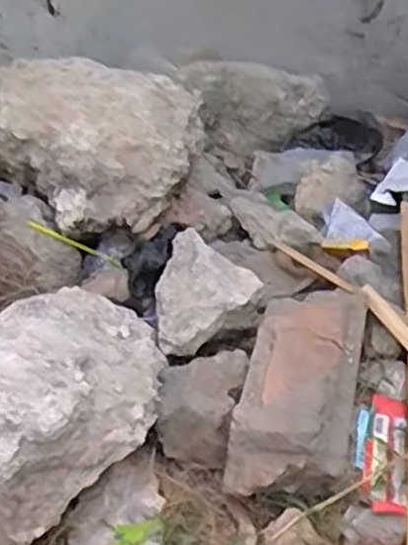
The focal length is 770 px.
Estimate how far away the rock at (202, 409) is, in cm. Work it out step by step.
Endpoints: (220, 352), (220, 468)
Actual span ≈ 16.0 cm
Span in pixels = 468 - 352 = 116 px
Distance from the camera = focal length × actual span / span in pixels = 770 × 16.0 / 116 = 106.2 cm
